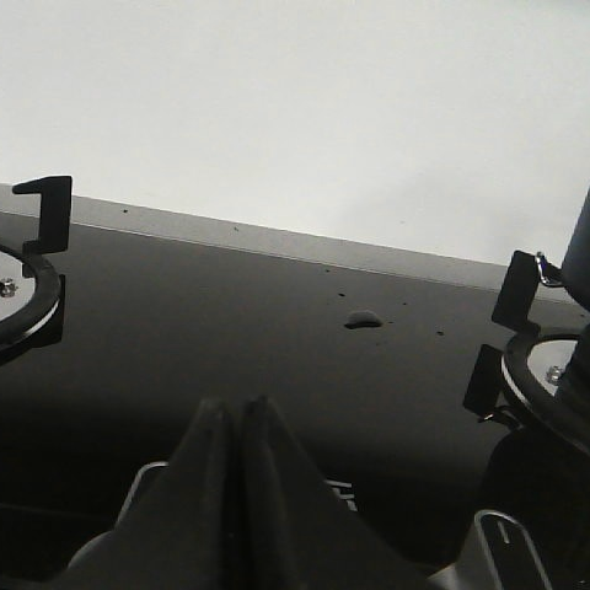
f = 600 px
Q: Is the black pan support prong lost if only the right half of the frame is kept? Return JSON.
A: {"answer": "yes"}
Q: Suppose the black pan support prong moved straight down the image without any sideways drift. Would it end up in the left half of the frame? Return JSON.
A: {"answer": "yes"}
